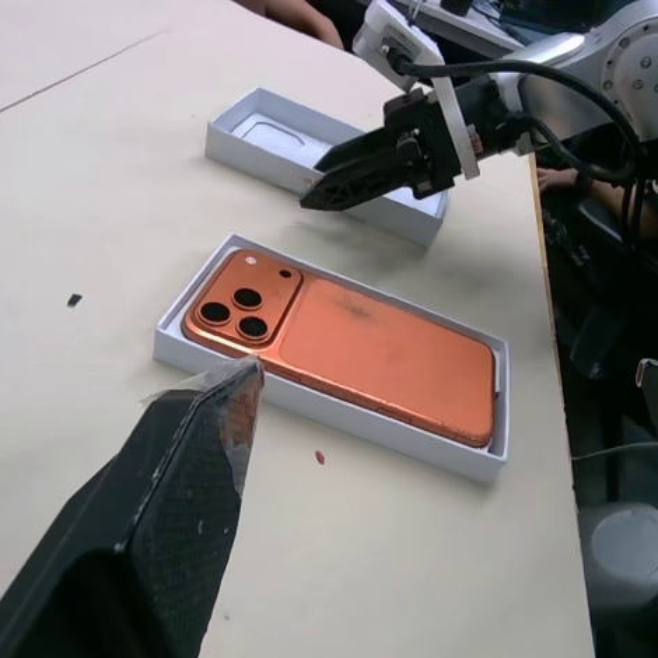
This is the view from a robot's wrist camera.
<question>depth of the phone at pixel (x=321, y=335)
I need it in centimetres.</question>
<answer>27.2 centimetres, roughly.</answer>
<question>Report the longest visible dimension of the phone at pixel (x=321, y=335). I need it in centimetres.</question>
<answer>Roughly 15.4 centimetres at its longest.</answer>
